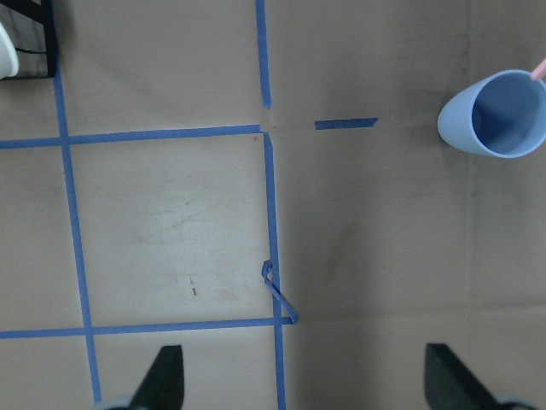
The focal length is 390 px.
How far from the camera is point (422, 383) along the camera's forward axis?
509 mm

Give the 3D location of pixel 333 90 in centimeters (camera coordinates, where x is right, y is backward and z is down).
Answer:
(6.5, -45.4, -13.1)

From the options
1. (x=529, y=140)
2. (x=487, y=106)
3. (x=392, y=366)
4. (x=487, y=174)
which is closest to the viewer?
(x=529, y=140)

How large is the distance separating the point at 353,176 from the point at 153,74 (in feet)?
0.85

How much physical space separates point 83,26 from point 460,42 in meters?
0.43

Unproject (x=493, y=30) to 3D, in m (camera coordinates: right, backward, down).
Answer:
(0.245, -0.444, -0.197)

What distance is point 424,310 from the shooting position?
0.49m

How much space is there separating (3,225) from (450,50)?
56.5cm

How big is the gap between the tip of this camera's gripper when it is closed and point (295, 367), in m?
0.38

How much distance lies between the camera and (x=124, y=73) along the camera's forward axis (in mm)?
452

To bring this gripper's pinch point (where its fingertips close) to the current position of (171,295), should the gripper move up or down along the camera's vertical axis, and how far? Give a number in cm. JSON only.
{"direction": "down", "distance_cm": 5.4}

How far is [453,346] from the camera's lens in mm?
501

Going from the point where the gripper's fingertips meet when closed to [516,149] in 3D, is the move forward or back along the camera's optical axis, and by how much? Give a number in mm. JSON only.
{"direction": "forward", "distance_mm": 214}

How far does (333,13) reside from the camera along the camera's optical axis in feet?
1.45

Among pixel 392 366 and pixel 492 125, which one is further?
pixel 392 366

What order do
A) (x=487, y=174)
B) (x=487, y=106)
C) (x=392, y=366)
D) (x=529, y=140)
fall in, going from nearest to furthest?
1. (x=529, y=140)
2. (x=487, y=106)
3. (x=487, y=174)
4. (x=392, y=366)

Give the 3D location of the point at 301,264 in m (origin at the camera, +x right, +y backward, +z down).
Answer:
(0.031, -0.485, 0.074)

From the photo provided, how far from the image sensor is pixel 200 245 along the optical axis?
0.48m

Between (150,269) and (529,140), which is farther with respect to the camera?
(150,269)

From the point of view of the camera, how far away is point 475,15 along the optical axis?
1.449 ft

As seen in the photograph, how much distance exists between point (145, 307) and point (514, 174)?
0.48 m

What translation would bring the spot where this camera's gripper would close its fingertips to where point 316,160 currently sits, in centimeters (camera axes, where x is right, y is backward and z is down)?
(3.6, -30.6, -11.1)

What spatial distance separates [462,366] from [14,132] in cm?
51.6

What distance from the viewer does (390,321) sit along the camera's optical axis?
49.6cm

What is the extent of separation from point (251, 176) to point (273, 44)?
0.15 m

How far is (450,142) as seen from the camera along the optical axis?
436 mm
